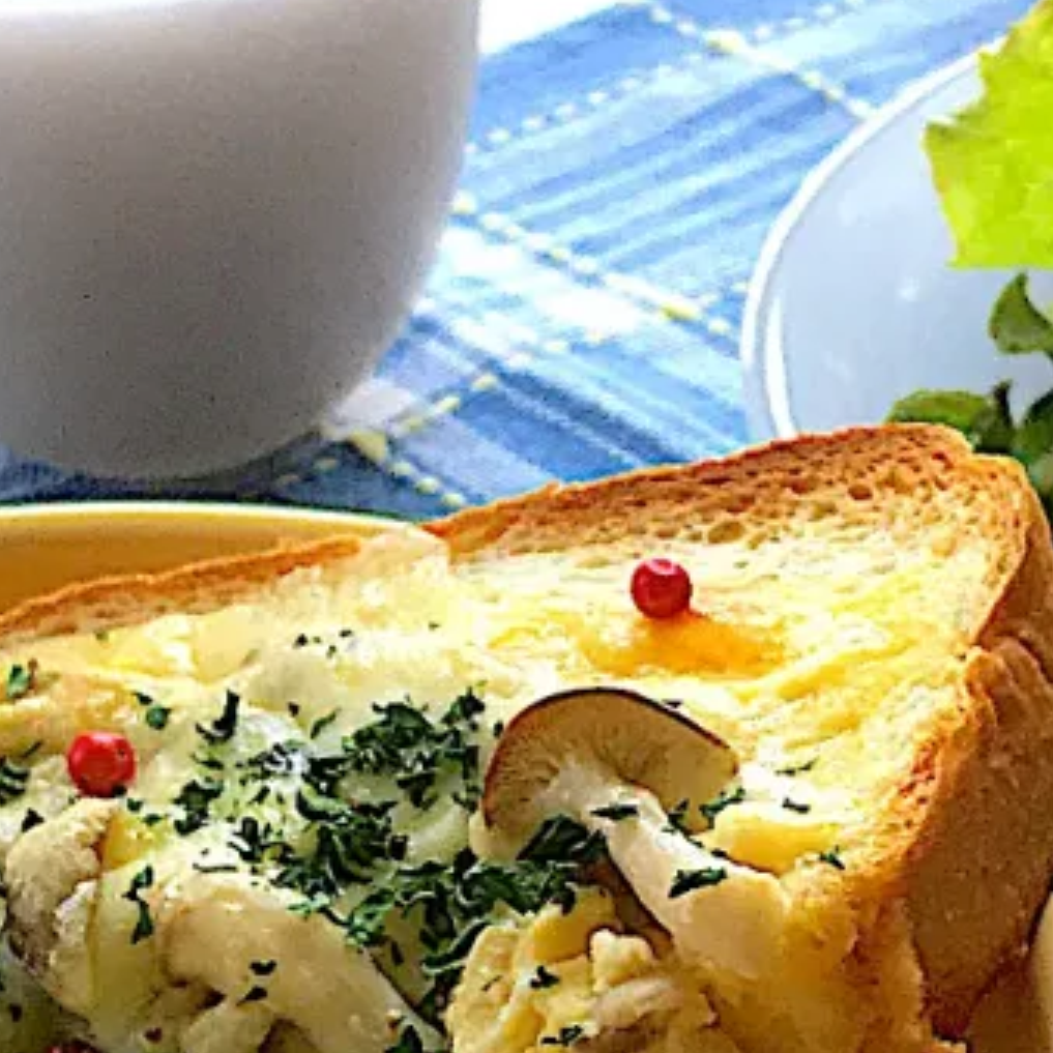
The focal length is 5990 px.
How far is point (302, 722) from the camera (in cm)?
55.1
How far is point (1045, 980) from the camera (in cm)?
53.0
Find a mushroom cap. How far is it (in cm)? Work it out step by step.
Pixel: (604, 753)
Endpoints: (486, 765), (731, 747)
Size in pixels = √((731 - 486)² + (765 - 747)²) = 246 px
True size ≈ 2.1 cm
Distance from the camera = focal length · true size / size in pixels = 5990 · 2.1 / 246 = 51.1 cm
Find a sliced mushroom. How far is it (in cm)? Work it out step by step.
Pixel: (638, 812)
Endpoints: (523, 706), (774, 948)
Size in pixels = √((774 - 523)² + (948 - 706)²) = 349 px
True size ≈ 3.0 cm
Distance from the camera = focal length · true size / size in pixels = 5990 · 3.0 / 349 = 51.5 cm
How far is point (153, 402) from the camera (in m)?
0.704
